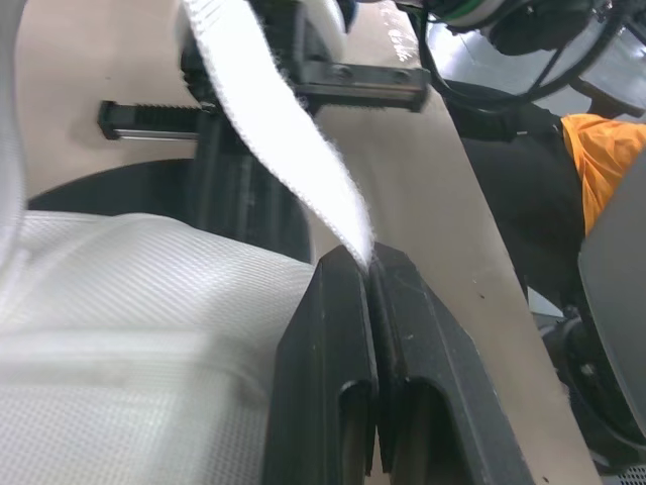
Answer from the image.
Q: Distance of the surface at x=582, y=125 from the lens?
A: around 33.8 in
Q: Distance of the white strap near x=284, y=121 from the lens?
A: around 2.8 in
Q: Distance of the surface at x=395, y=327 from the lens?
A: around 2.5 in
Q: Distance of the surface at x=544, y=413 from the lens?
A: around 6.9 in
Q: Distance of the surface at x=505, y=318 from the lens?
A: around 7.9 in
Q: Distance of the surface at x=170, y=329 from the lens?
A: around 3.3 in
